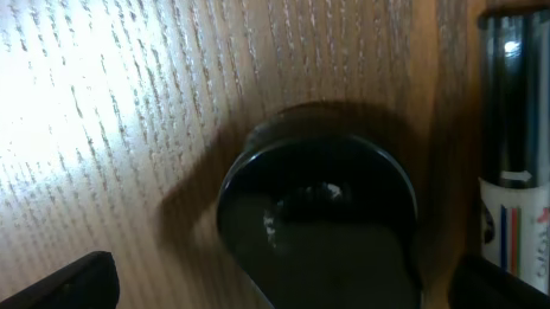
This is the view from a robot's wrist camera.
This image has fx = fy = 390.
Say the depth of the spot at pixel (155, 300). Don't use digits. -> twelve centimetres
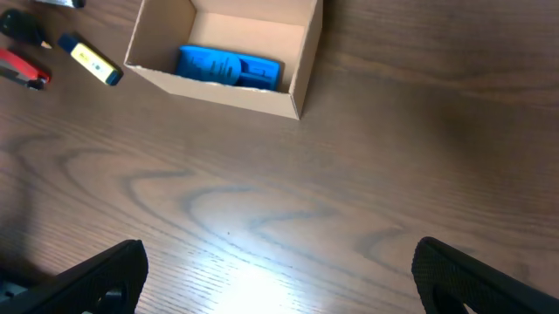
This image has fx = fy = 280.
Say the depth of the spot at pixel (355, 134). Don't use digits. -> thirty-six centimetres
